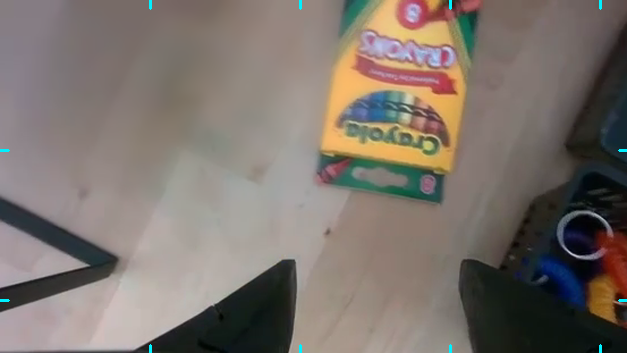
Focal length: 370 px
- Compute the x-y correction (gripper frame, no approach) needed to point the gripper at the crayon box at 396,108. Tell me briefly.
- 1.7cm right and 3.9cm up should do it.
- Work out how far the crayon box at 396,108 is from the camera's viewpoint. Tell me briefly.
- Close to 19.1cm.
